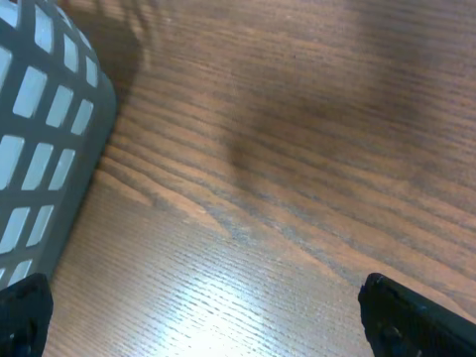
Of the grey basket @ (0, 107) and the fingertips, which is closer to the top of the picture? the grey basket @ (0, 107)
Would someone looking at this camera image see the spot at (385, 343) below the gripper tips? yes
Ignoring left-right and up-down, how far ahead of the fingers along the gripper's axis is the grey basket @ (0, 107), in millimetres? 53
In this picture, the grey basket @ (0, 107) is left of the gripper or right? left
